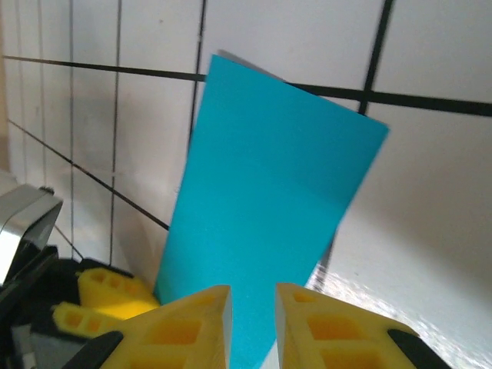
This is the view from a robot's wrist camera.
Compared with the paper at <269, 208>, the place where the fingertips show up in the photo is lower.
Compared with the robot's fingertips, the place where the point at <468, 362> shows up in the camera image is lower.
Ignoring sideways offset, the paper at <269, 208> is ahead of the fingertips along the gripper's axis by 6 centimeters.
